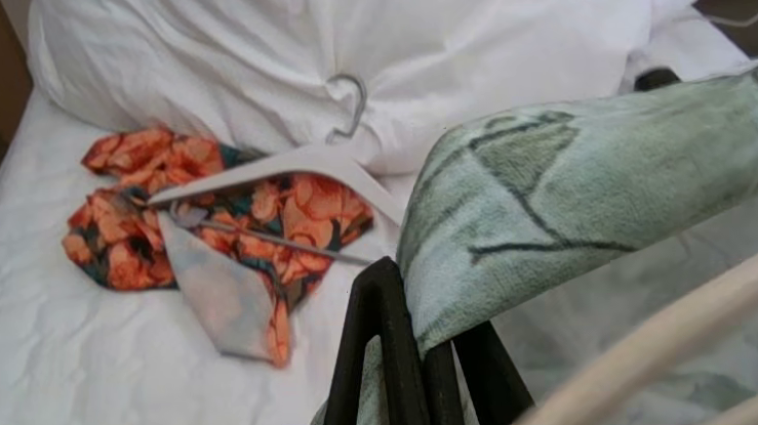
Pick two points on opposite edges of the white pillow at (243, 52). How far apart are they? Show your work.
True span: about 92.1 cm
Opposite edges: (30, 52), (631, 52)
Span in the image = 631 - 30 = 601 px
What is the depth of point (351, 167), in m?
0.836
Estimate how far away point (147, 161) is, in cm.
94.2
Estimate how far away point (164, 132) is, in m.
0.960
